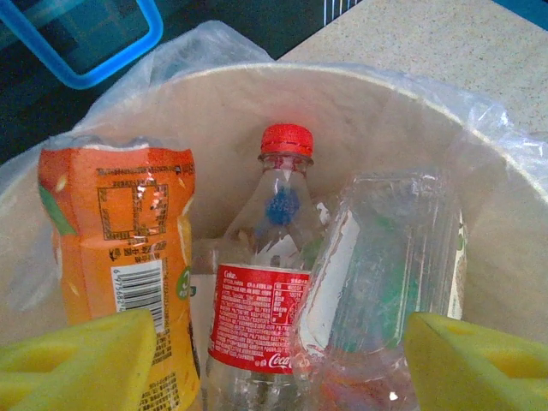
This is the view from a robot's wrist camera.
### To close the gap between the red-labelled bottle at <261, 318> and the orange-labelled bottle at <116, 232> by moving only the orange-labelled bottle at <116, 232>, which way should the arm slide it in the image, left or right?
A. left
B. right
B.

### Moving the red-labelled bottle at <261, 318> only sideways to close the gap with the orange-labelled bottle at <116, 232>, does it go left or right?
A. left
B. right
A.

### Would pulling the bin at <411, 93> to the right bring it closer to the centre of the photo?
A. yes
B. no
B.

